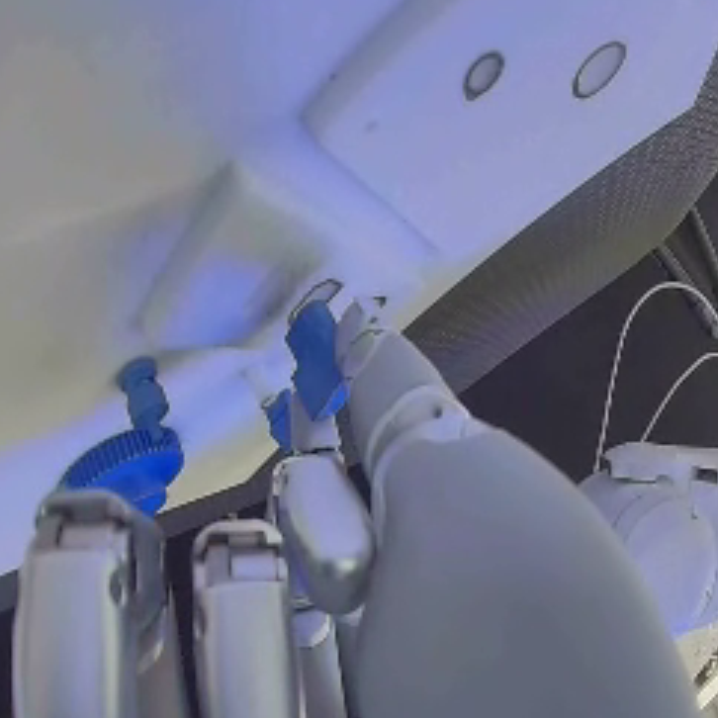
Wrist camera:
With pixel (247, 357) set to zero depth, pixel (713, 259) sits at 34.4cm.
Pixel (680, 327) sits 56.7cm from the camera.
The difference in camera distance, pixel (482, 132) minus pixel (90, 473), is -2.5cm.
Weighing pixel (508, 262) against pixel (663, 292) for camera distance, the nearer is pixel (508, 262).
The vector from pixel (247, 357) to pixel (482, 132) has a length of 11.7cm.
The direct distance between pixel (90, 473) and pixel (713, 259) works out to 81.9cm.
